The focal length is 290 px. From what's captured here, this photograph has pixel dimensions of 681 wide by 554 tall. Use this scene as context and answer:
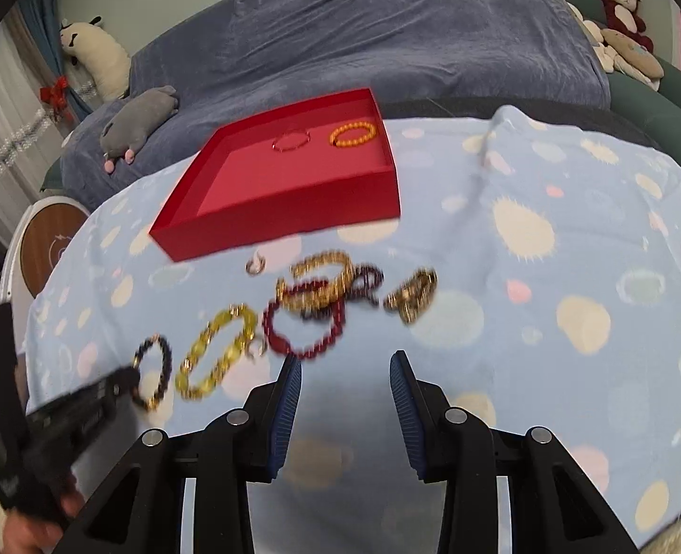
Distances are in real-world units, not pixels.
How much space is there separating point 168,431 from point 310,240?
195mm

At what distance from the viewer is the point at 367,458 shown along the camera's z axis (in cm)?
13.7

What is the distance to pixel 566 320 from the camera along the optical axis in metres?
0.151

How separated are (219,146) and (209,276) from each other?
245mm

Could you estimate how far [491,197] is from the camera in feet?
0.710

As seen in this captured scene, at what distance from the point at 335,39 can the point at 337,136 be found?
912mm

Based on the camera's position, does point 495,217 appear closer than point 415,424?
No

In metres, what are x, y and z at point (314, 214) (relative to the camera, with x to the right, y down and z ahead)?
(-0.021, -0.051, 0.235)

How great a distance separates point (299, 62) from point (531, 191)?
110.2 cm

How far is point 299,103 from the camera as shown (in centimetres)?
36.6

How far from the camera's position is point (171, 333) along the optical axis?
0.738 feet

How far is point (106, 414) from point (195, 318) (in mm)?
118

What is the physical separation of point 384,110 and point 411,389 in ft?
1.417

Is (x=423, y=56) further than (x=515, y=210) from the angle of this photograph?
Yes

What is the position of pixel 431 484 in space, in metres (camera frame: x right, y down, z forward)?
(0.047, 0.107, 0.119)

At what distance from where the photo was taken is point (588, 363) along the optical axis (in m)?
0.129

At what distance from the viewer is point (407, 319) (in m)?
0.178

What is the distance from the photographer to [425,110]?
375mm

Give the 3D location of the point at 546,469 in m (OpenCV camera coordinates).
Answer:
(0.053, 0.048, 0.049)

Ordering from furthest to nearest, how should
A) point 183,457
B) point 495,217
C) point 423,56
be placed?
1. point 423,56
2. point 495,217
3. point 183,457

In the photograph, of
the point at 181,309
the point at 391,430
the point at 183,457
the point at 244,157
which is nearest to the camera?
the point at 183,457

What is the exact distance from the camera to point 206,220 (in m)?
0.236

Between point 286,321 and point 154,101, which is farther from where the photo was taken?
point 154,101
